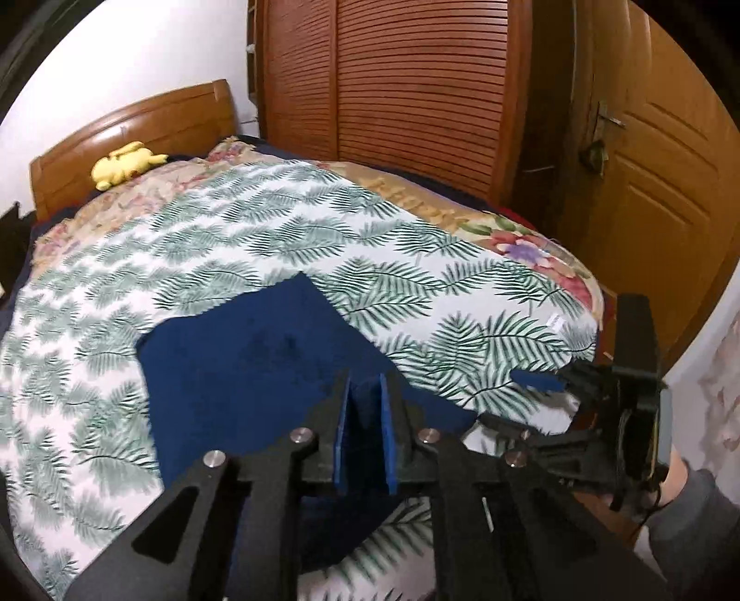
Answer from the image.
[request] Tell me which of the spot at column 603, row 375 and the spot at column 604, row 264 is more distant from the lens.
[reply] I'd go with the spot at column 604, row 264.
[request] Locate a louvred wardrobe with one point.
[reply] column 416, row 93
